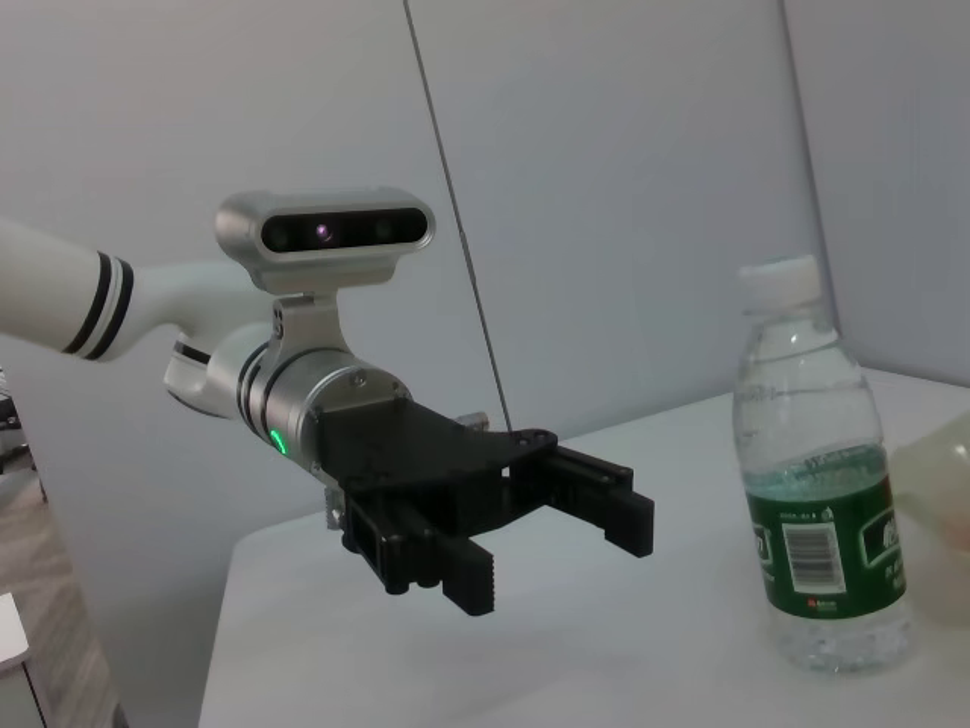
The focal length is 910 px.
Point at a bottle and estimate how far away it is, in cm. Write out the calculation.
Pixel: (811, 487)
Edge pixels: (773, 264), (855, 671)
Span in the image = sqrt((855 - 773)^2 + (671 - 264)^2) = 415 px
Real span ≈ 17.5 cm
Depth = focal length * real span / span in the image = 910 * 17.5 / 415 = 38.4 cm
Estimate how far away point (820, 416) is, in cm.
37.8
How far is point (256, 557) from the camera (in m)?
0.746
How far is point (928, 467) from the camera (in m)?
0.475
